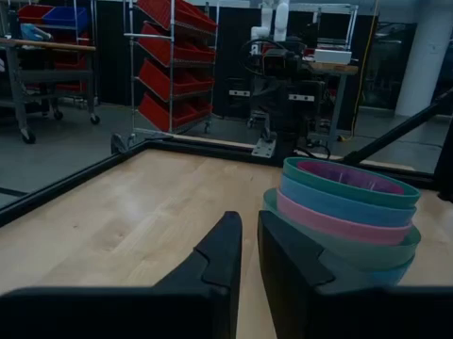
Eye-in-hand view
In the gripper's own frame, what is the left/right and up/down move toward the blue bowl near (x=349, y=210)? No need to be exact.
To line the gripper up with the blue bowl near (x=349, y=210) in its own frame, it should move 10 centimetres right and 7 centimetres down.
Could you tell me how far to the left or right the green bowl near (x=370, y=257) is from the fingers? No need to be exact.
Roughly 13 centimetres right for the green bowl near (x=370, y=257).
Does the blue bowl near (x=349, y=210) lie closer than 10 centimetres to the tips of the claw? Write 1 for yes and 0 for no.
0
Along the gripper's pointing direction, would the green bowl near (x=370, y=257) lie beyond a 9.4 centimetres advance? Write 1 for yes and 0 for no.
1
